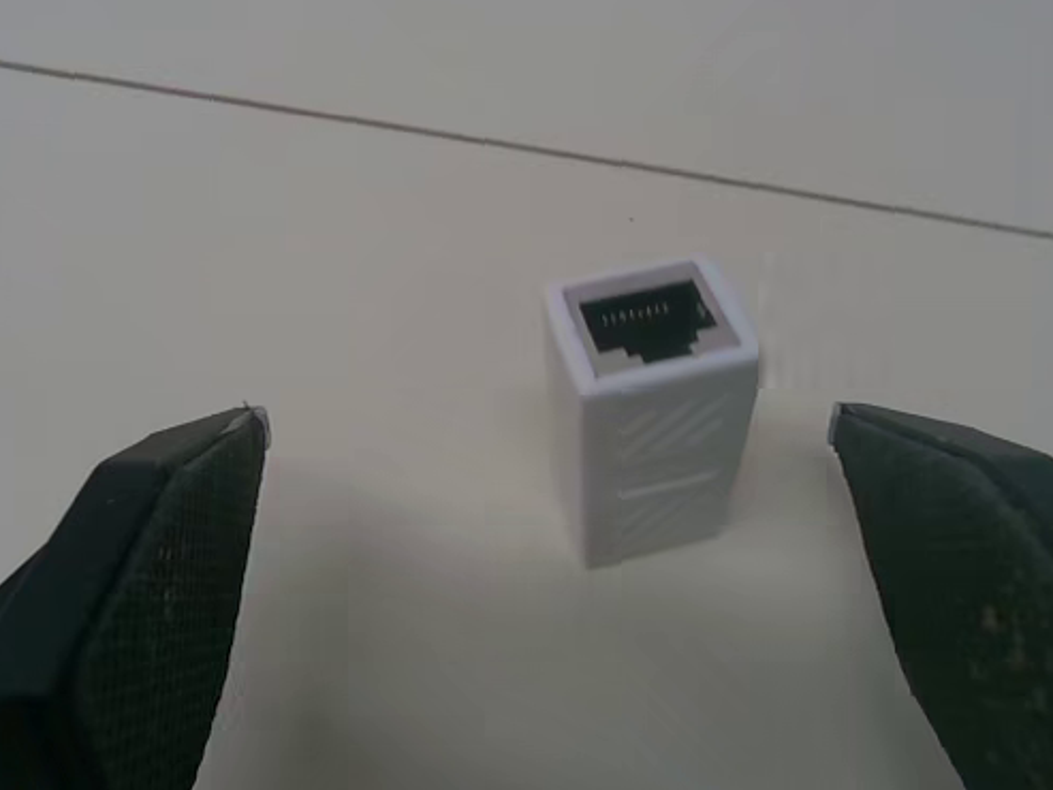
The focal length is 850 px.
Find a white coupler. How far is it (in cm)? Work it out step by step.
Pixel: (654, 406)
Edges: (580, 422), (757, 395)
Span in pixels = √((757 - 580)² + (422 - 395)²) = 179 px
True span ≈ 2.1 cm
Distance = focal length · true span / span in pixels = 850 · 2.1 / 179 = 10.0 cm
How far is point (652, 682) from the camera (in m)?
0.102
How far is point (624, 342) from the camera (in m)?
0.096
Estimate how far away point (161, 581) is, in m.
0.068
